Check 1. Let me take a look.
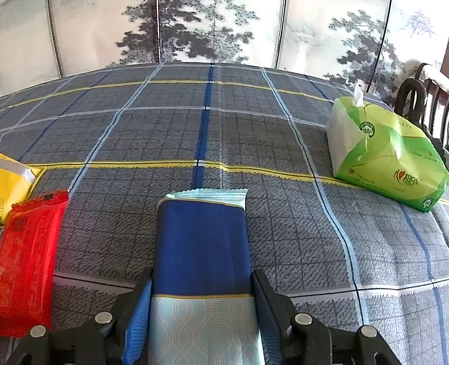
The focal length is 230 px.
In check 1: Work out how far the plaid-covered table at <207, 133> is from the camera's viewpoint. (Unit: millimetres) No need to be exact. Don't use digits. Two hundred twenty-seven millimetres
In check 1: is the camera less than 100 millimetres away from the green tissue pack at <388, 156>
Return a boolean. False
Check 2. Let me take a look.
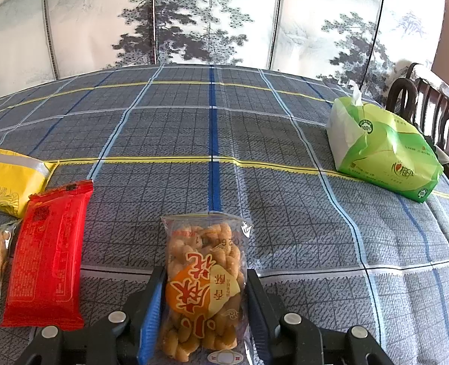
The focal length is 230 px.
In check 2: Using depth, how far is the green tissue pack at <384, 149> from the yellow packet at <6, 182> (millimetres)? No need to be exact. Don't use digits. Three hundred forty-two millimetres
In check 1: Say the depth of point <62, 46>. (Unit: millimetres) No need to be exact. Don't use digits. Seven hundred one millimetres
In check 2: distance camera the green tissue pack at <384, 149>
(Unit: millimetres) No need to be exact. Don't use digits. One hundred eighty-two millimetres
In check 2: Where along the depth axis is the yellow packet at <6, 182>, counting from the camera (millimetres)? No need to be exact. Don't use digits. One hundred thirty-two millimetres
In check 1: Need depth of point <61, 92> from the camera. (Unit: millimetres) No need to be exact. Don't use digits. Three hundred thirty-two millimetres
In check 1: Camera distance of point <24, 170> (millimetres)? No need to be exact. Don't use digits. One hundred fifty-one millimetres
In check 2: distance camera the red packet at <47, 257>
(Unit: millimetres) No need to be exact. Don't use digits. One hundred two millimetres
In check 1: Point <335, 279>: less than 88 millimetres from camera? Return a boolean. False
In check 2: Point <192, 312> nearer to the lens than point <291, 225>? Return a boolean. True
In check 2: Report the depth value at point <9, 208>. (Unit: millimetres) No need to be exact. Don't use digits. One hundred twenty-five millimetres
